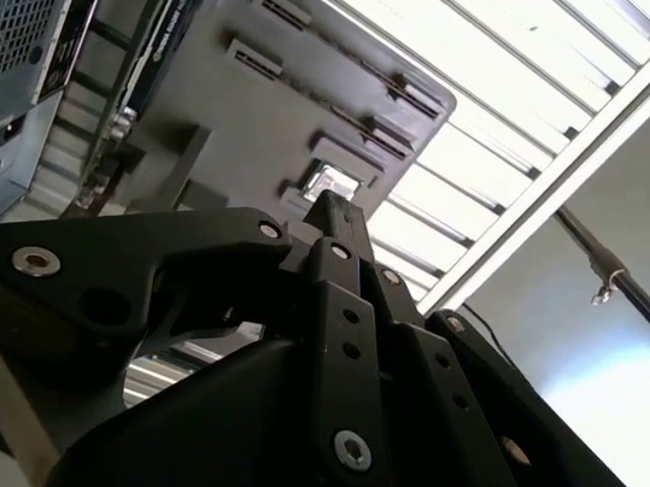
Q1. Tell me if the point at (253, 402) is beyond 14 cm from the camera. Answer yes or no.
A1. no

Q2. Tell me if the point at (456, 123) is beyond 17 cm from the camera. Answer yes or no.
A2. yes

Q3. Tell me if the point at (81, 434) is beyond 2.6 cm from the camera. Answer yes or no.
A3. yes

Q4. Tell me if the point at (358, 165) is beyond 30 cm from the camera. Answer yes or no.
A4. yes

